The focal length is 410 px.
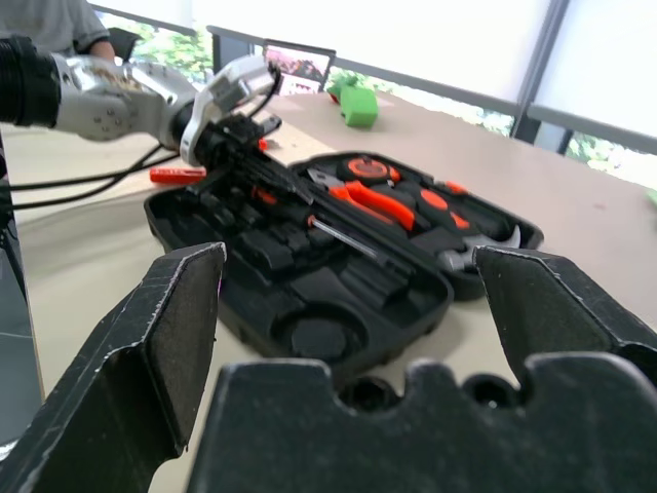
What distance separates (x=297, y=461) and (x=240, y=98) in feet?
1.06

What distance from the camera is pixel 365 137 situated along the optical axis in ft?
2.24

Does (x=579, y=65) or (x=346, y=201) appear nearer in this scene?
(x=346, y=201)

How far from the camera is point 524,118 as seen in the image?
836mm

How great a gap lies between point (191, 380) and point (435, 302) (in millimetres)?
234

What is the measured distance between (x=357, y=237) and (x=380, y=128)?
0.46 meters

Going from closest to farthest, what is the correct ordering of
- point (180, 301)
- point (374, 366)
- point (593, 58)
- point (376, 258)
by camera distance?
point (180, 301), point (374, 366), point (376, 258), point (593, 58)

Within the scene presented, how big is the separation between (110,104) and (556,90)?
798 mm

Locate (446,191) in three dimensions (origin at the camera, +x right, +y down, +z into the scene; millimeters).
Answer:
(131, -56, 430)

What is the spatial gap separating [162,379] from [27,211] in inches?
15.03

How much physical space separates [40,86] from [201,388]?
0.33 metres

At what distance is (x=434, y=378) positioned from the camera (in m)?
0.05

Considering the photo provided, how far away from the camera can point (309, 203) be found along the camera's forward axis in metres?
0.37

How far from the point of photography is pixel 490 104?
853mm

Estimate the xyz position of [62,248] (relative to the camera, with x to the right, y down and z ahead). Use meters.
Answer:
(-0.204, 0.003, 0.316)

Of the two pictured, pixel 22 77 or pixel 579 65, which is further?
pixel 579 65

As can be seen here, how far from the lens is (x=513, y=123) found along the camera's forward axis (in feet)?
2.79

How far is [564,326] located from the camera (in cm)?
6.8

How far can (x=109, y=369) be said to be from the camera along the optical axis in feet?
0.19

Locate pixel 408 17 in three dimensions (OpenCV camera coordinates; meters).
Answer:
(0.197, -0.520, 0.929)

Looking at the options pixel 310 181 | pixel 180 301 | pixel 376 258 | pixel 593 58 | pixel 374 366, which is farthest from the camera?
pixel 593 58

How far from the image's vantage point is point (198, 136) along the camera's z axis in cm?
34.9
